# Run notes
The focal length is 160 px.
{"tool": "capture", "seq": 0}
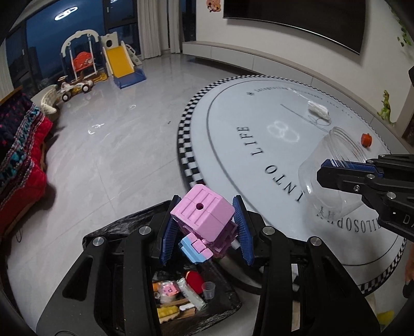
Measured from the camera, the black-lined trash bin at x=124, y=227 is 0.35 m away.
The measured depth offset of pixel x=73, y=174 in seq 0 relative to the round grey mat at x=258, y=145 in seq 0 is 0.45 m.
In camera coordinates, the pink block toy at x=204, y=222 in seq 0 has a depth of 0.07 m.
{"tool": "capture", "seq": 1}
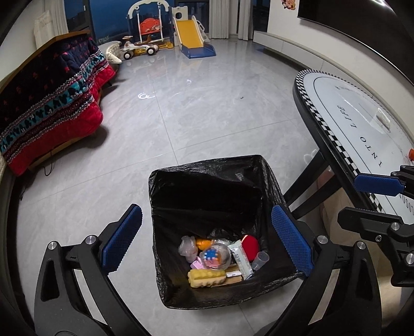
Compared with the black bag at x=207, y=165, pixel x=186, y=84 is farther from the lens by 0.75 m.
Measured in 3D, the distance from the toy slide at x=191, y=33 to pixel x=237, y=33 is 1.71 m.
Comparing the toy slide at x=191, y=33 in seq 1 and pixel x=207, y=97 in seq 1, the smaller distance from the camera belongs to pixel x=207, y=97 in seq 1.
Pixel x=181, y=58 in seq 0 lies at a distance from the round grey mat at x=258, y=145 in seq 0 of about 2.99 m.
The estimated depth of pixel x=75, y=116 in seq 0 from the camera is 1.20 m.
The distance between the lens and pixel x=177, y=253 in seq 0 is 0.44 m.
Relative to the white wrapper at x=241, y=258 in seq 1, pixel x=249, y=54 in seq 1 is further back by 1.44 m.
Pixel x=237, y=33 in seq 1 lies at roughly 2.75 m from the camera.
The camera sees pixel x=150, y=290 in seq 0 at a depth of 0.04 m.
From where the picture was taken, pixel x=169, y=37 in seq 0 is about 2.71 m away.
